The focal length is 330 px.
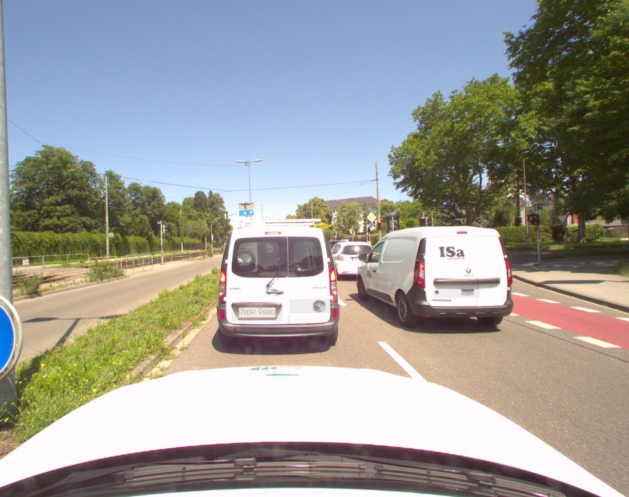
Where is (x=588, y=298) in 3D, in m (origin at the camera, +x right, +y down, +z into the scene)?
(6.60, 1.20, 9.09)

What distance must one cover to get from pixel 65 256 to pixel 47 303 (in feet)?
95.4

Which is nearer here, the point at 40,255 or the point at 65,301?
the point at 65,301

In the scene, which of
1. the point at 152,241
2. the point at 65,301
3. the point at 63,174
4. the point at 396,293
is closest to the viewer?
the point at 396,293

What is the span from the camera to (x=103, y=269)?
1446cm

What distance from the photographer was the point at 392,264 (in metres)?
6.71

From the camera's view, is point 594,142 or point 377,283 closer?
point 377,283

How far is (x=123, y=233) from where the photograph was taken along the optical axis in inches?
1986

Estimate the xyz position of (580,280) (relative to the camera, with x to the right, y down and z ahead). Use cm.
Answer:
(844, 101, 1194)

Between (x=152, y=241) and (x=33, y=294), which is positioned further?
(x=152, y=241)

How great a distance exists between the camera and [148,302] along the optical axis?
8.00 metres

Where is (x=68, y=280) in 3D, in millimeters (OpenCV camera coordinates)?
(-11531, 1495, 14094)

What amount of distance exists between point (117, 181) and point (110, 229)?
656cm

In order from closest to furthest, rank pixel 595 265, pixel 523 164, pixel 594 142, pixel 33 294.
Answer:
pixel 33 294 < pixel 595 265 < pixel 594 142 < pixel 523 164

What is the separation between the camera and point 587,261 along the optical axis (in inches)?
788

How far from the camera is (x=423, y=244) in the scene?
18.8 ft

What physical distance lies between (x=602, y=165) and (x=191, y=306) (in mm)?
20639

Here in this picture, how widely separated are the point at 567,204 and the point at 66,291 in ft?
92.4

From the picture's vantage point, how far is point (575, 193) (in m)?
19.3

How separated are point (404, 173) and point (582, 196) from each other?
929 inches

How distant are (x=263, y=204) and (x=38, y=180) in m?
34.3

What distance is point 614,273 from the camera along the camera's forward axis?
13.4 meters

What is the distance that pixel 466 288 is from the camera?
18.9 feet
